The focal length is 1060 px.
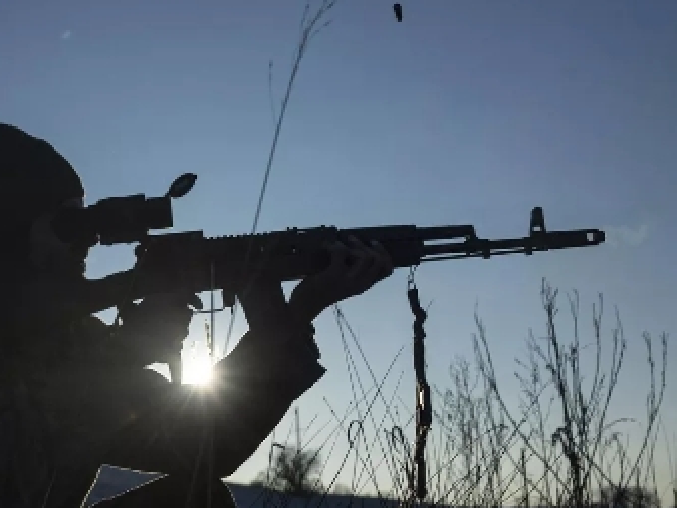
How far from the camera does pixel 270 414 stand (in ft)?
8.84

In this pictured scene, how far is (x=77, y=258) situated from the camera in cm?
282

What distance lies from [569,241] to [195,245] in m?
1.51

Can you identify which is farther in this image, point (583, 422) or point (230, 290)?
point (583, 422)

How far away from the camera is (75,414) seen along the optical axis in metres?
2.65

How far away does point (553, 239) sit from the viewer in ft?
13.0

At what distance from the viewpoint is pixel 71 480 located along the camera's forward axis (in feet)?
8.25

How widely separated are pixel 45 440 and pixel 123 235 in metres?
0.72

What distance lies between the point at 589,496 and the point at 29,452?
222cm

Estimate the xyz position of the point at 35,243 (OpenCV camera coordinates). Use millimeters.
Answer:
(-805, -29, 2746)

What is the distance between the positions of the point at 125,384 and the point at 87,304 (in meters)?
0.25

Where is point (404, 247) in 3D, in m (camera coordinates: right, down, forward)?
(0.20, -0.02, 3.56)

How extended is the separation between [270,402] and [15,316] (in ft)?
2.26

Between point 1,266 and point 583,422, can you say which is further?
point 583,422

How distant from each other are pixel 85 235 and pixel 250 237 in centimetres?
51

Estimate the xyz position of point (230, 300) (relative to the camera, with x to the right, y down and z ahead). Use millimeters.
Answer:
(-313, 133, 3044)

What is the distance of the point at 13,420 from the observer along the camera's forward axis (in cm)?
237

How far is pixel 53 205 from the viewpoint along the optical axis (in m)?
2.82

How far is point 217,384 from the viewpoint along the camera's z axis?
107 inches

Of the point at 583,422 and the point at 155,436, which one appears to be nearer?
the point at 155,436

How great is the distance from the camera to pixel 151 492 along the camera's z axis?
2667mm
